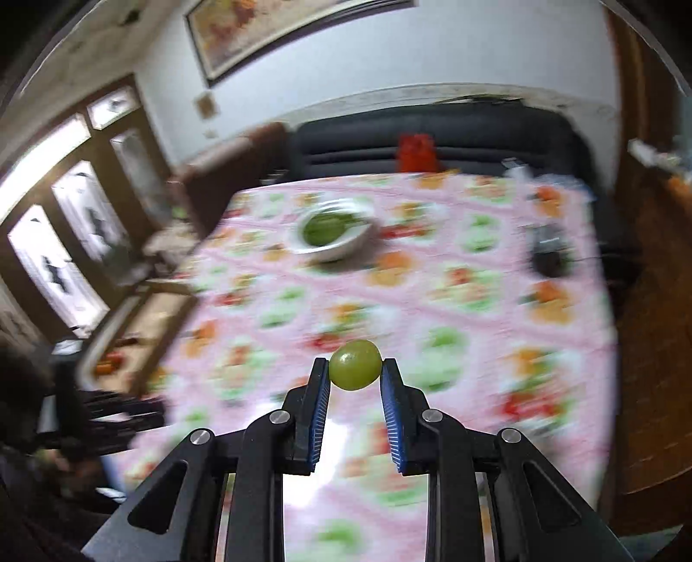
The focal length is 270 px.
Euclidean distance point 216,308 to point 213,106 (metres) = 2.51
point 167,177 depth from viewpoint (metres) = 2.59
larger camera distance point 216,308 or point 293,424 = point 216,308
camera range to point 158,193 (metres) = 2.56
